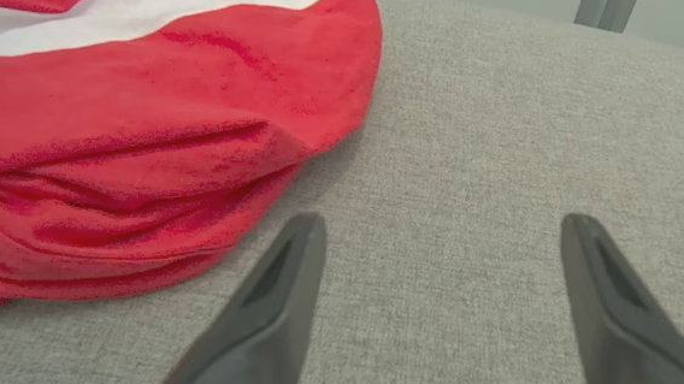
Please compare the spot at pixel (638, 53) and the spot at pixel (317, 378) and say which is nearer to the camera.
the spot at pixel (317, 378)
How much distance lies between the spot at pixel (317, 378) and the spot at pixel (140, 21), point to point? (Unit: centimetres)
around 13.9 cm
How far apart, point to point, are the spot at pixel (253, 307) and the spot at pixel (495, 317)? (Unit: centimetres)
around 11.4 cm
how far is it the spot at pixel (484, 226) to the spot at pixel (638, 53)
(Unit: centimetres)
around 22.5 cm
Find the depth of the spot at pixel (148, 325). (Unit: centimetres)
around 17.2 cm
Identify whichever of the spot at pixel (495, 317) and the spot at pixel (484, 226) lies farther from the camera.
the spot at pixel (484, 226)
